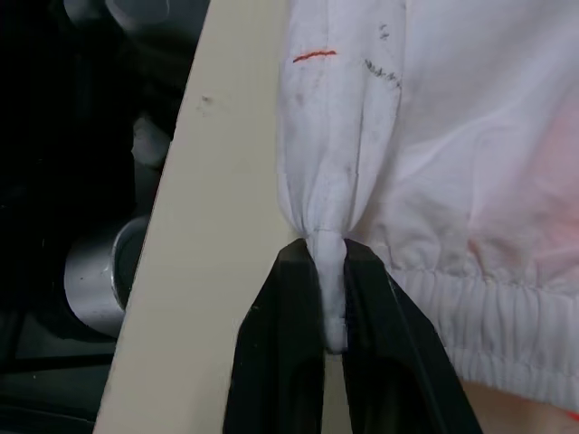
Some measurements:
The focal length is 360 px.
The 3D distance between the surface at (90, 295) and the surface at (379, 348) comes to 24 cm.
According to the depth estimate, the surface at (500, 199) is 9 cm from the camera.
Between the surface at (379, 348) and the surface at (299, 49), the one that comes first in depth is the surface at (379, 348).
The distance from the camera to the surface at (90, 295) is 25 cm.
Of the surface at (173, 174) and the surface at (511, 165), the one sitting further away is the surface at (173, 174).
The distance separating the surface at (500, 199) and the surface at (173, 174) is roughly 11 cm.
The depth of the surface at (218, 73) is 15 cm.
